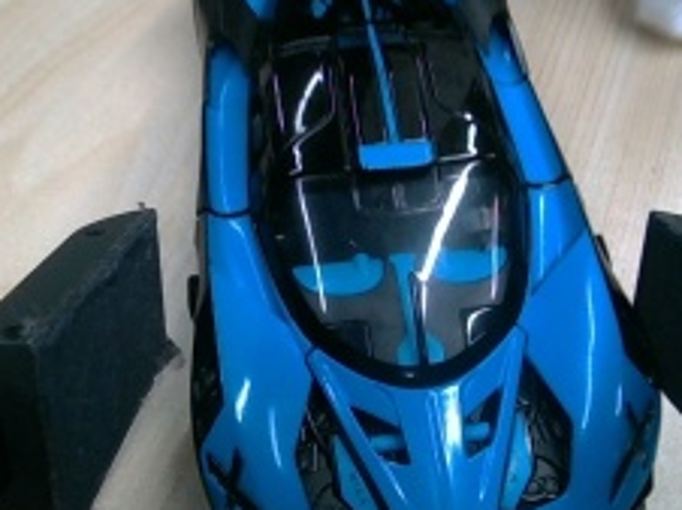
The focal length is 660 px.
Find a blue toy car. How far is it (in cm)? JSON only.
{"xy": [427, 405], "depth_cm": 9.2}
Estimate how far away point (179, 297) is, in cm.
12.2
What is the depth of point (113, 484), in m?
0.11
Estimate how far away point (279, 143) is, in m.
0.11
